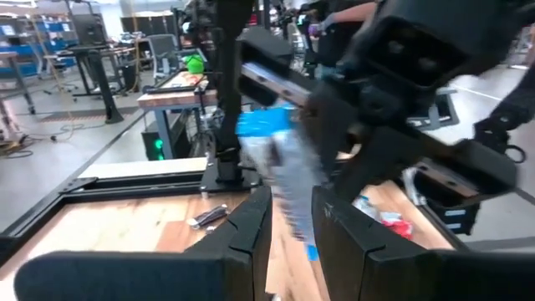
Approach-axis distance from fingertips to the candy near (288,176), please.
1.4 cm

